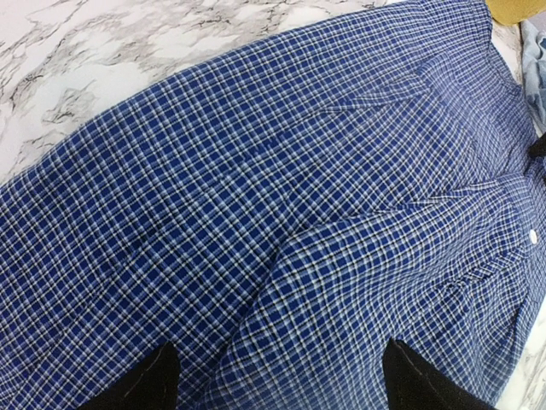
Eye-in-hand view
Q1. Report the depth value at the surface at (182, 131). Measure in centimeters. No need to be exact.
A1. about 13 cm

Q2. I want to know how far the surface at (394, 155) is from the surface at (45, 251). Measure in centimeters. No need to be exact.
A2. about 19 cm

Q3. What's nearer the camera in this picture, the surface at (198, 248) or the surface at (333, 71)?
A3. the surface at (198, 248)

